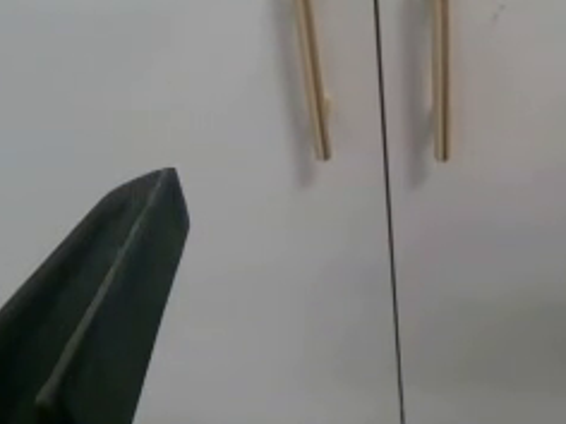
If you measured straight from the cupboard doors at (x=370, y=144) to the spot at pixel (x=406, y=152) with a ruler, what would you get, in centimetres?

~2.6 centimetres

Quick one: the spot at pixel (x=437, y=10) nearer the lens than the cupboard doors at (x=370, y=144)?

Yes

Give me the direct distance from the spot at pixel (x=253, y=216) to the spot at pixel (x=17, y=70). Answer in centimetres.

~18.4 centimetres

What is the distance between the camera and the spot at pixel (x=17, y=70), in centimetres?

~53.5 centimetres

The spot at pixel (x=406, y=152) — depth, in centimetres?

~53.6 centimetres

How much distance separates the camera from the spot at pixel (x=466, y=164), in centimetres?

~53.7 centimetres

